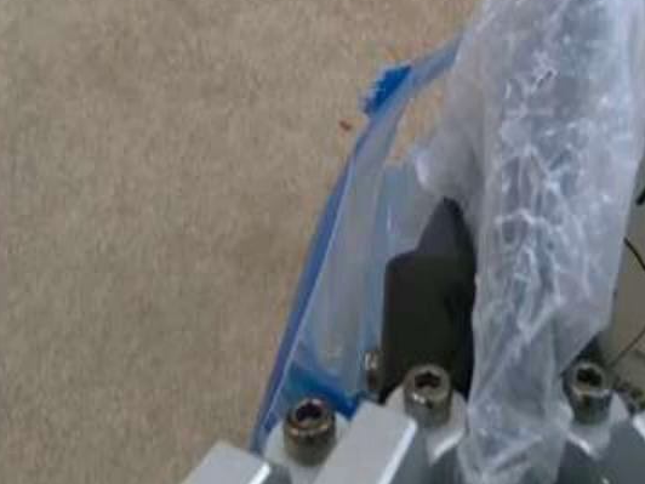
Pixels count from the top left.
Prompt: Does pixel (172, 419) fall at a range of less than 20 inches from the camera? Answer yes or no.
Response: yes

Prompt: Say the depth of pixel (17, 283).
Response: It's 379 millimetres away.

